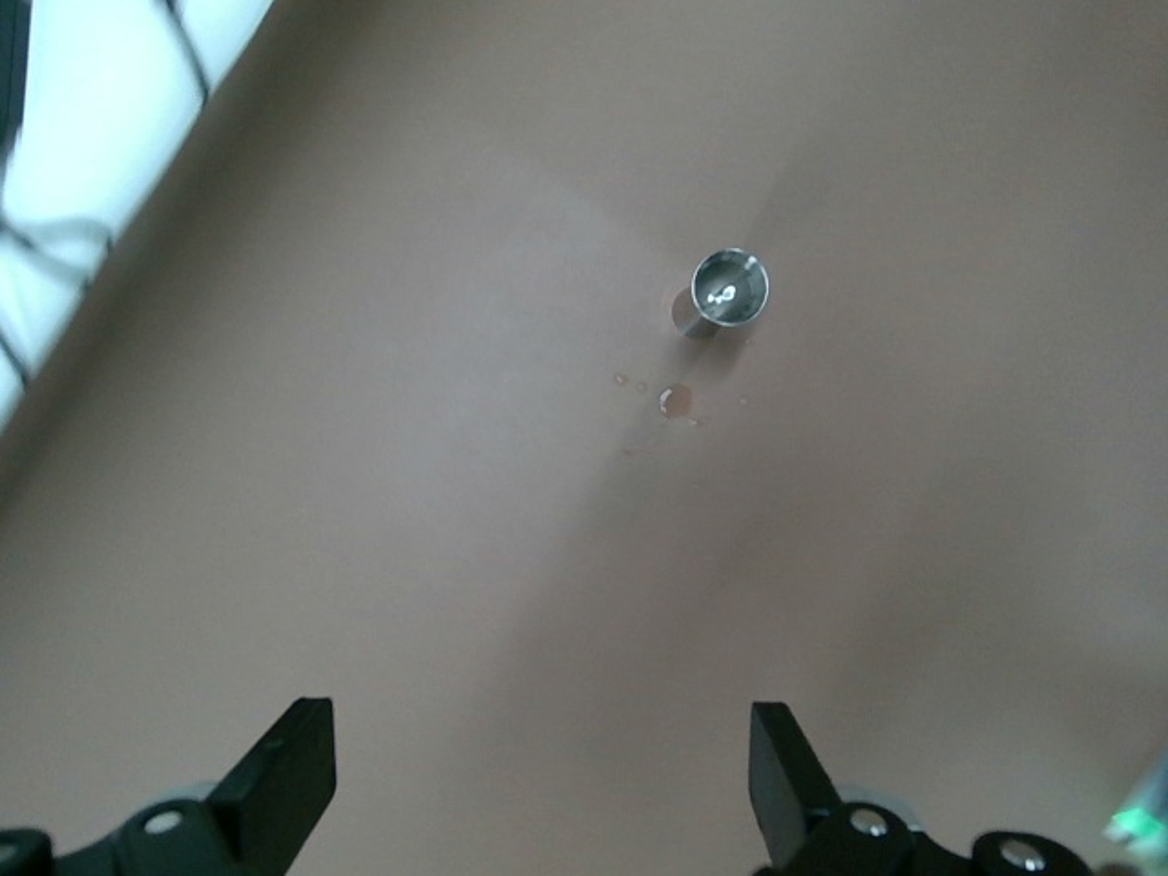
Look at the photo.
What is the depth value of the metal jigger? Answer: 50.9 centimeters.
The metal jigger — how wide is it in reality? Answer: 4.9 centimeters.
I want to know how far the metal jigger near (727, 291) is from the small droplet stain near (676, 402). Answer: 9.3 centimeters.
